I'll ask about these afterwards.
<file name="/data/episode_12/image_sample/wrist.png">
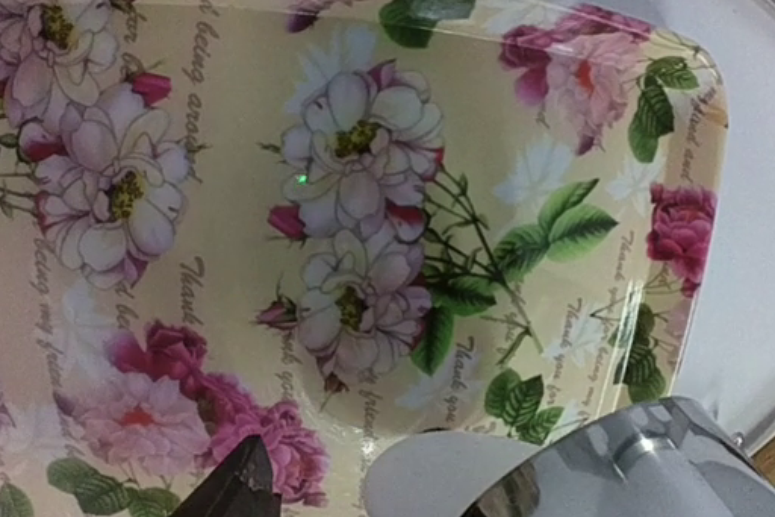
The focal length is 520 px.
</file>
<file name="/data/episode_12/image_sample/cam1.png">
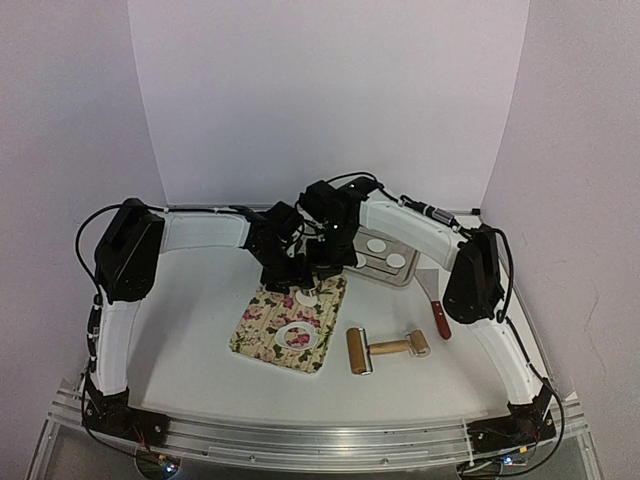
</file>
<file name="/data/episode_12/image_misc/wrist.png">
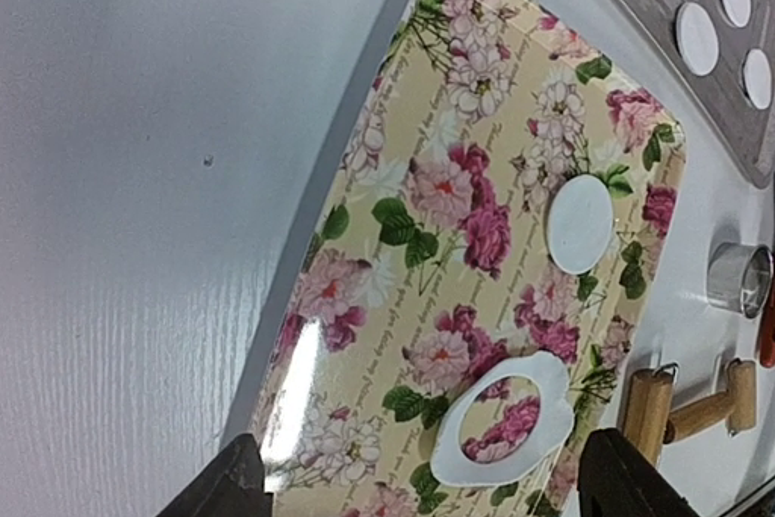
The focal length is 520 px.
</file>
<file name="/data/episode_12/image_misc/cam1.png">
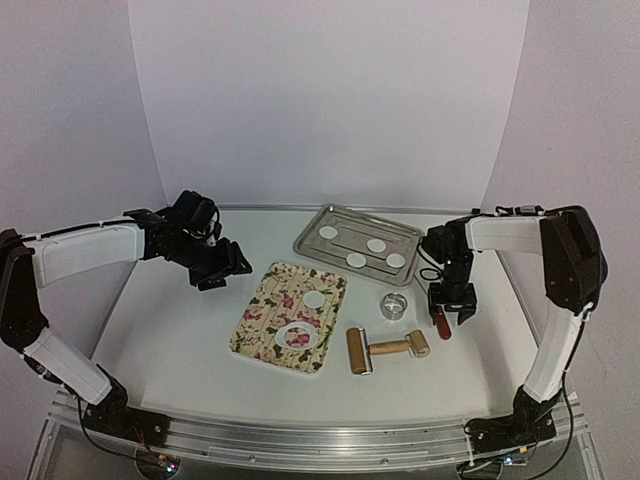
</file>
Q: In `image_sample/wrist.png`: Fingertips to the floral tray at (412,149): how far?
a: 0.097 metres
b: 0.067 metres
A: b: 0.067 metres
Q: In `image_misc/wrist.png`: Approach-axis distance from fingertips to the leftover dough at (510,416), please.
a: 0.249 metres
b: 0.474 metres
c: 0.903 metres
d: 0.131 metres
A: d: 0.131 metres
